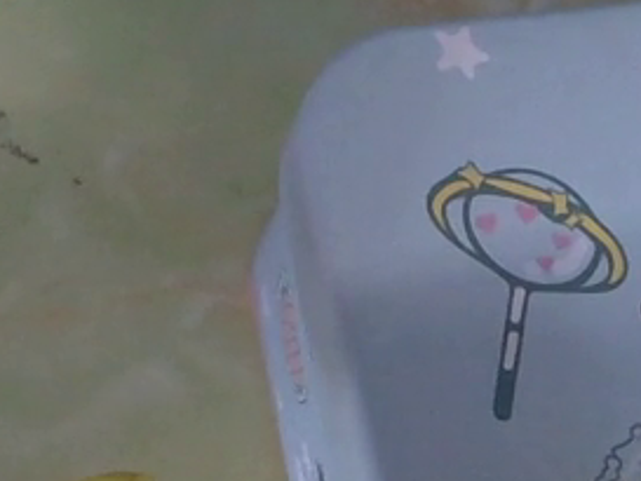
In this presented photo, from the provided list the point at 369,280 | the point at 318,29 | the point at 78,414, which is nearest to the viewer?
the point at 369,280

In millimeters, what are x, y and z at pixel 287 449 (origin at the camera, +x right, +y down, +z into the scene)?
(-5, 33, 151)

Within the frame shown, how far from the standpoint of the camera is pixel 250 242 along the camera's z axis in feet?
0.54

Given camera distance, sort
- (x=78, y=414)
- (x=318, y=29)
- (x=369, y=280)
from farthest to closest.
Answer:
1. (x=318, y=29)
2. (x=78, y=414)
3. (x=369, y=280)

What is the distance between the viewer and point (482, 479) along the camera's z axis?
8.6cm

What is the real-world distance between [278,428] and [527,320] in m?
0.08

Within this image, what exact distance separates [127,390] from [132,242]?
2.5cm

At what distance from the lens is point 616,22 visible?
10.0 cm

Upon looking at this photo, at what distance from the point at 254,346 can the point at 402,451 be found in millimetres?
78

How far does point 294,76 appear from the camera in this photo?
6.82 inches

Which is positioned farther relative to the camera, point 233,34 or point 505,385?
point 233,34

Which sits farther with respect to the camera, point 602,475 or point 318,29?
point 318,29

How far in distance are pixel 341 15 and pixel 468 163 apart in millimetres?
94

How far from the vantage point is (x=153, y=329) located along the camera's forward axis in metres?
0.16

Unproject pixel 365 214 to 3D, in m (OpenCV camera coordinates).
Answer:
(0.004, -0.003, 0.089)

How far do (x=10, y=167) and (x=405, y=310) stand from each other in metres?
0.10

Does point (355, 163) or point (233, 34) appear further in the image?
point (233, 34)

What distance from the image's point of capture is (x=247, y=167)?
0.17 metres

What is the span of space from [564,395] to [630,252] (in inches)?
0.66

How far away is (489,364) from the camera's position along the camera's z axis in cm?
8.8

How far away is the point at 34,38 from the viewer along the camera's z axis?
6.52 inches

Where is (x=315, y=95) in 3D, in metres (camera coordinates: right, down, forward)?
(0.000, -0.014, 0.091)

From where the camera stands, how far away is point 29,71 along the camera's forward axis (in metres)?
0.16
